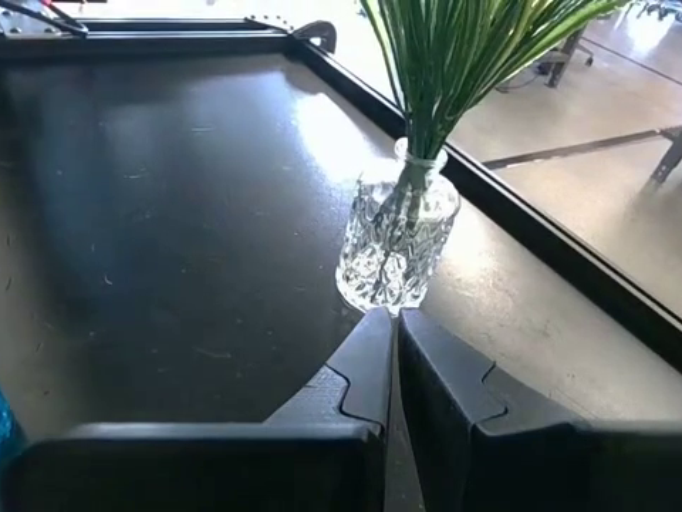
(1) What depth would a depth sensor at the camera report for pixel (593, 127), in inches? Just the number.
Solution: 111.2
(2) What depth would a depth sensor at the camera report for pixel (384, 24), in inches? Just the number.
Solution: 8.2
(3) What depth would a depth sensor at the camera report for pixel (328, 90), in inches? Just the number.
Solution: 21.9
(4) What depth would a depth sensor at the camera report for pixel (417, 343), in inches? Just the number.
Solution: 3.3
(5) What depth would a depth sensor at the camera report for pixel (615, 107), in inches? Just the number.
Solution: 124.3
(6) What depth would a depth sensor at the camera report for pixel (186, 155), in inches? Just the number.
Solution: 15.8
